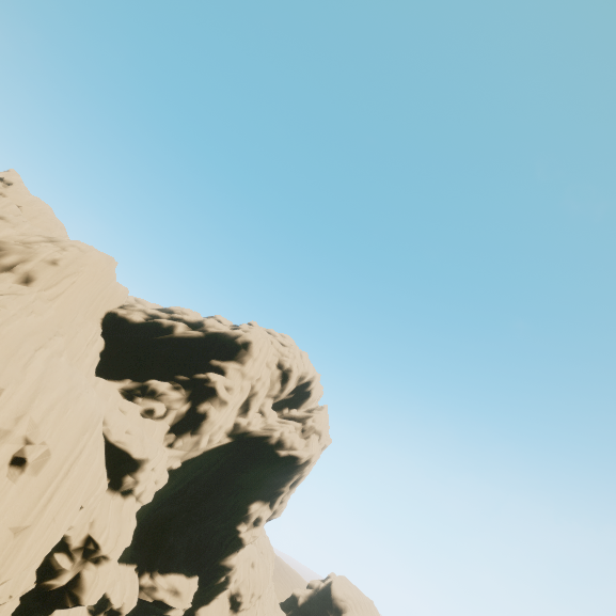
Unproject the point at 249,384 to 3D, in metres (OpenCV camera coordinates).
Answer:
(-6.52, 8.38, 37.07)

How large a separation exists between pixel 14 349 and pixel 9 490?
260 inches

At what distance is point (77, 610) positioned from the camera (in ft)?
86.3

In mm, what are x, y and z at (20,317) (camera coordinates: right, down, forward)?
(-16272, 566, 19081)

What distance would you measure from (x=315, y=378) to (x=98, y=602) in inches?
1171

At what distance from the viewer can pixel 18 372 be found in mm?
16939

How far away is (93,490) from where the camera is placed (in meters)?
20.4

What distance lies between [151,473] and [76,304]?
590 inches

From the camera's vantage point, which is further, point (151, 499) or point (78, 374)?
point (151, 499)

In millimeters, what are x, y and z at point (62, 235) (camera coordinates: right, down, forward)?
(-30467, -8906, 41714)

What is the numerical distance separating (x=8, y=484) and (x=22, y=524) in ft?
6.36

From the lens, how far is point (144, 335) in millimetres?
34304

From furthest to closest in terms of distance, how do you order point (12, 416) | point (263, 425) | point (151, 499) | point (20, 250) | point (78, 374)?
point (263, 425)
point (151, 499)
point (20, 250)
point (78, 374)
point (12, 416)

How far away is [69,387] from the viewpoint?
19.9 metres

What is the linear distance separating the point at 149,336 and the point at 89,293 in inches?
273

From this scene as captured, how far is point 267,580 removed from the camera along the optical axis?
51.4 metres

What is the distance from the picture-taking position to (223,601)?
1779 inches

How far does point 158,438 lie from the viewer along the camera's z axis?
27836 millimetres

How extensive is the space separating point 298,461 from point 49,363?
29.1 meters

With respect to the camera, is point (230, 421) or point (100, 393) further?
point (230, 421)

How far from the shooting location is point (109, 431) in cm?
2330

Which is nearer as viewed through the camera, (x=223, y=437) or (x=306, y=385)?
(x=223, y=437)

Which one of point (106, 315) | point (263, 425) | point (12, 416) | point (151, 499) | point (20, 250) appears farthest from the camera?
point (263, 425)
